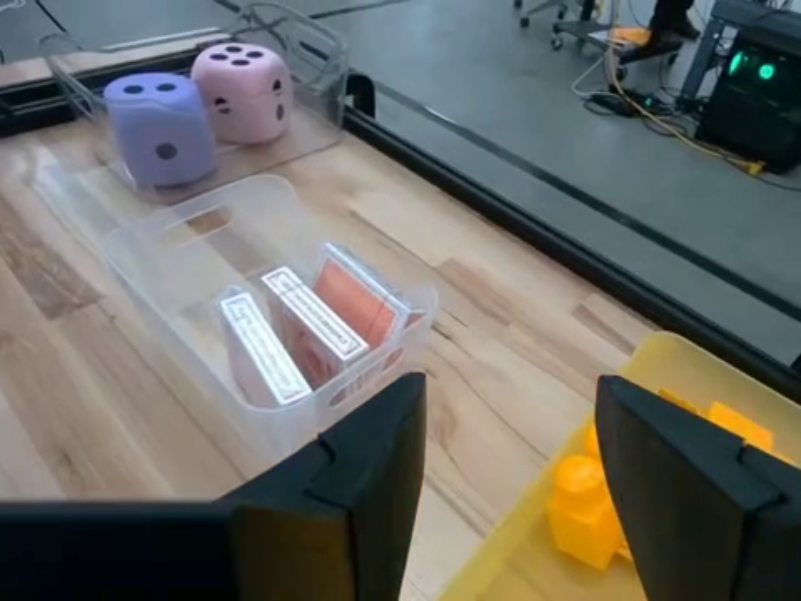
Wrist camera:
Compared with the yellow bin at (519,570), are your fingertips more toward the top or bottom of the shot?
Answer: top
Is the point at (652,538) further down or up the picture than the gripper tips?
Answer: down
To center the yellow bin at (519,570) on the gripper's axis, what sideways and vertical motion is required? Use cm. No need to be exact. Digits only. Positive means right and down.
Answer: [2, 20]
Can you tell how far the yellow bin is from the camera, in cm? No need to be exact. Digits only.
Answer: 31
